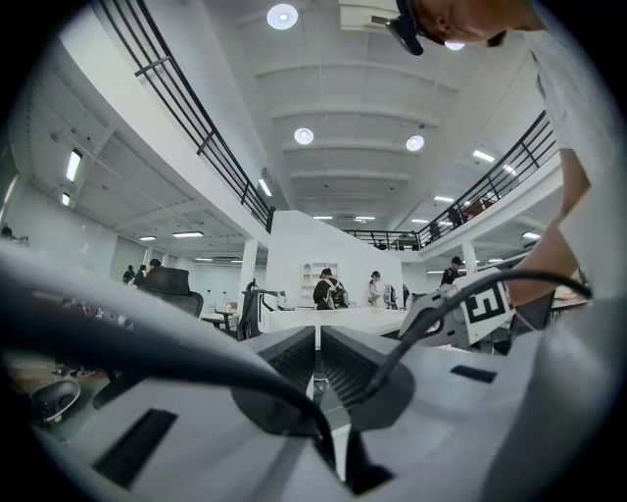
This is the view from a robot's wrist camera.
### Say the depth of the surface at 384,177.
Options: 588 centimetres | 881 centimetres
588 centimetres

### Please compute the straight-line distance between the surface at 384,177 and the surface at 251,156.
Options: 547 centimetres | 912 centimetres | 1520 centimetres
547 centimetres

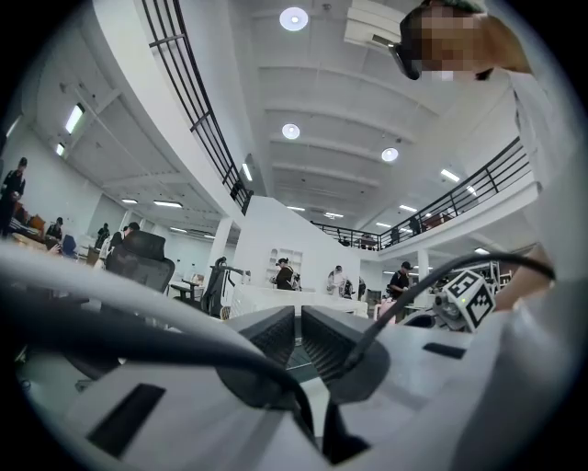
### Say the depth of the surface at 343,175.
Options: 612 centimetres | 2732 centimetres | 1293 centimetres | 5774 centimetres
612 centimetres

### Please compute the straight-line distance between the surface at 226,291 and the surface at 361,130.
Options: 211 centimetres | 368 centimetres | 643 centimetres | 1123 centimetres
643 centimetres

